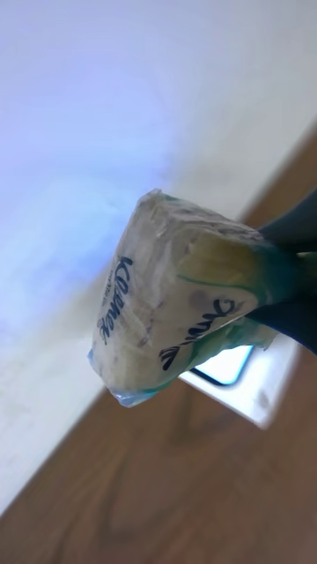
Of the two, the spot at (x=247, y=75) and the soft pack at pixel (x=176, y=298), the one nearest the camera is the soft pack at pixel (x=176, y=298).
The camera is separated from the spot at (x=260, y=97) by 11.0 inches.
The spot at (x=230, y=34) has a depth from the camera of 8.8 inches.
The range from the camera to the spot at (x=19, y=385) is 9.2 inches.
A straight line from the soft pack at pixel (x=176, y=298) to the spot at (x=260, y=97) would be 11.7 inches long.
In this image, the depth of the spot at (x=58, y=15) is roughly 5.7 inches.
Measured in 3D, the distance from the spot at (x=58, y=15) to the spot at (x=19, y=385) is 9.7 inches.
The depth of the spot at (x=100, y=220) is 8.5 inches.
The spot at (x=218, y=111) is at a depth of 9.8 inches.
